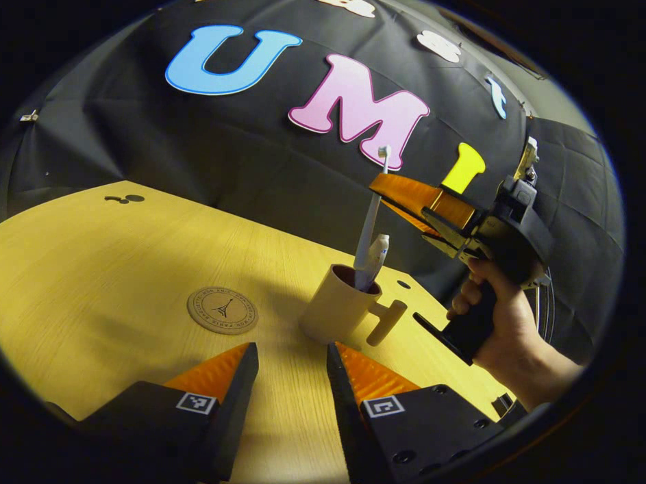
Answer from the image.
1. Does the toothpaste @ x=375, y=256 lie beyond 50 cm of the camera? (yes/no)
No.
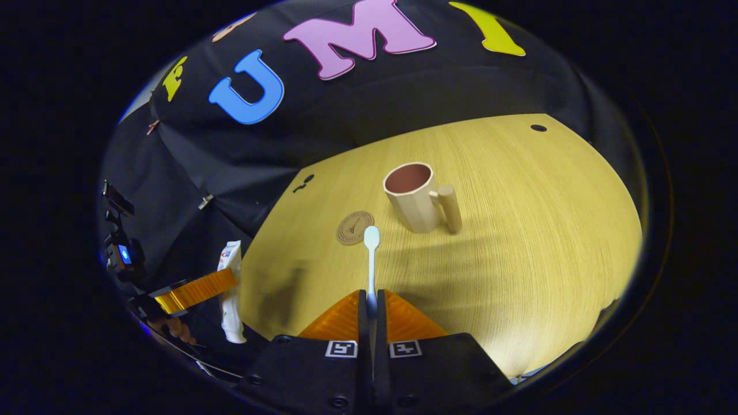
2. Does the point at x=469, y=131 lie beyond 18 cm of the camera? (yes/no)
Yes.
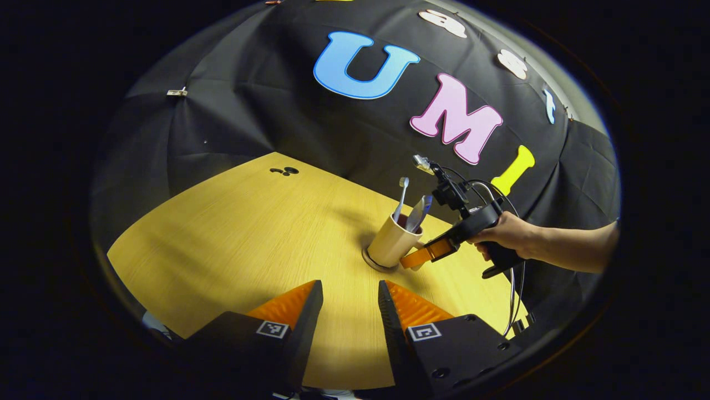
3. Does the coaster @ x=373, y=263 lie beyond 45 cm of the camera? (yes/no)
No.
